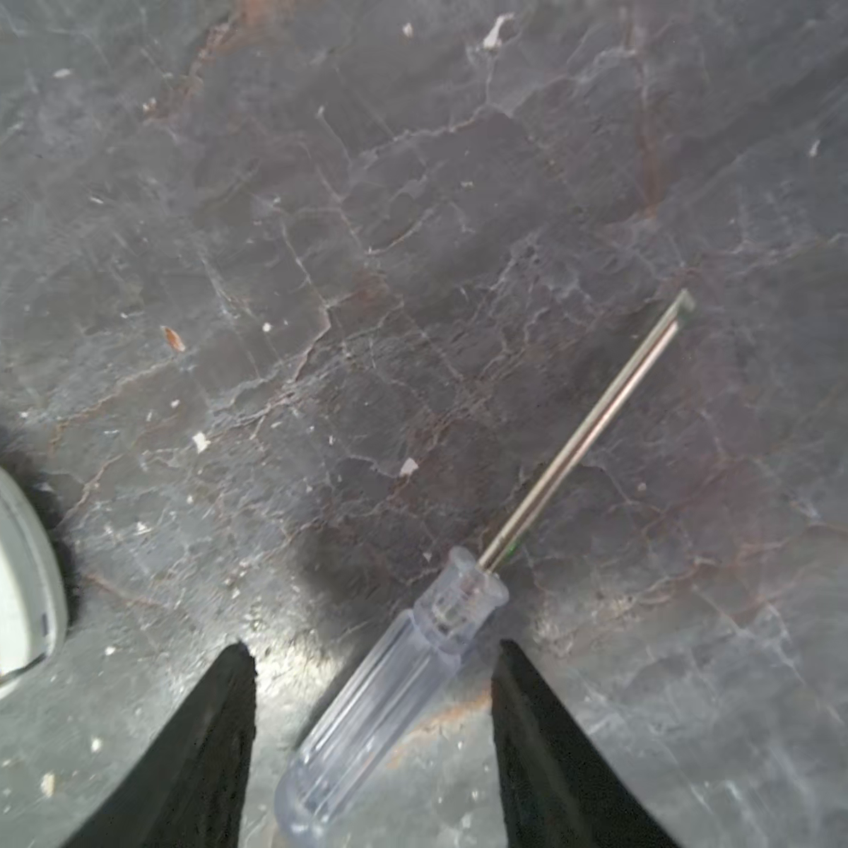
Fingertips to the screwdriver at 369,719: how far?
approximately 36 mm

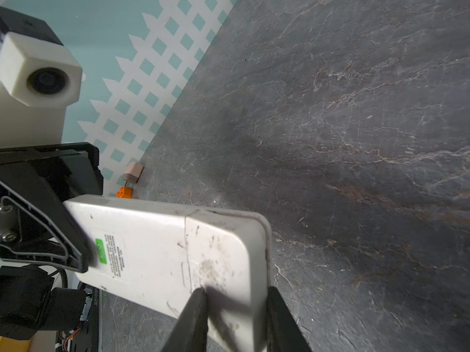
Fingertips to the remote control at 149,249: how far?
approximately 49 mm

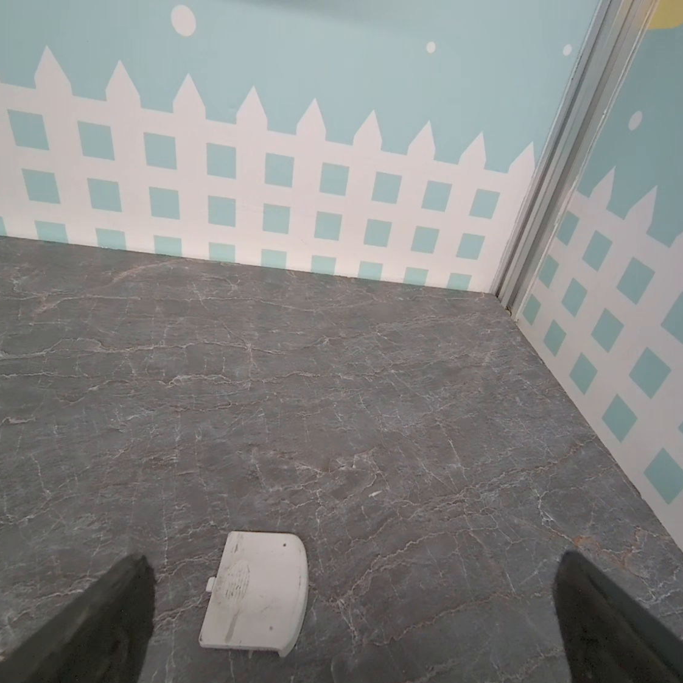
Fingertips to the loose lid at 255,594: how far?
approximately 121 mm

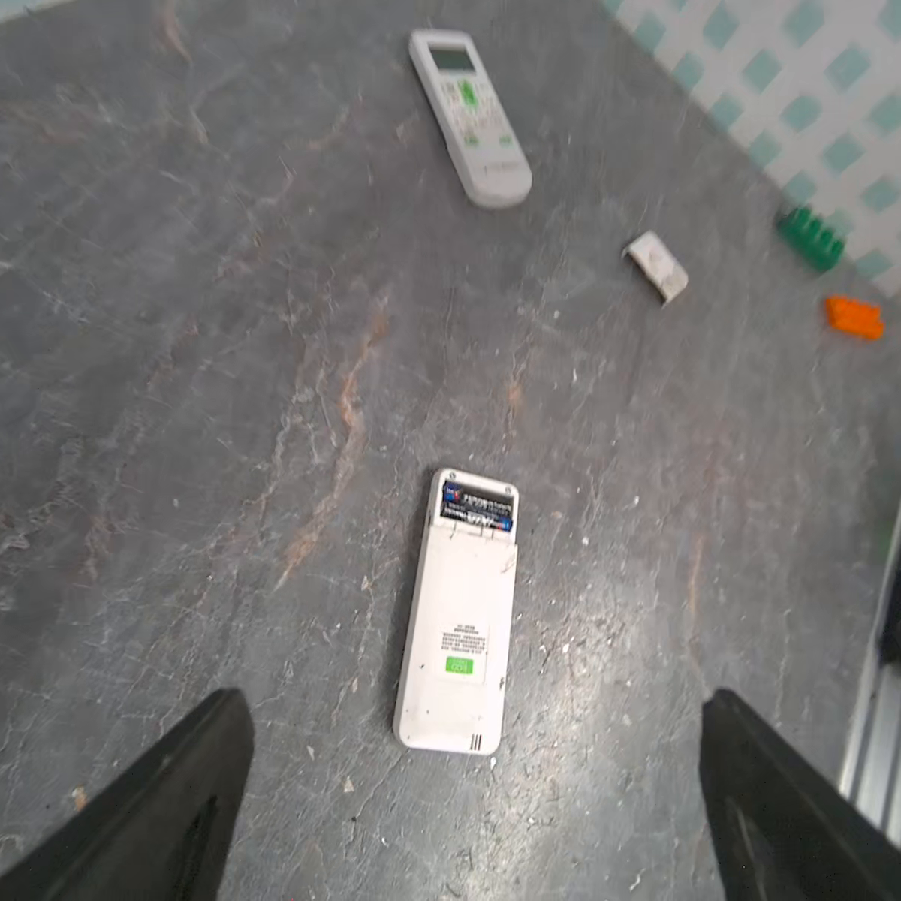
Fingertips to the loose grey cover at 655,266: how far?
approximately 408 mm

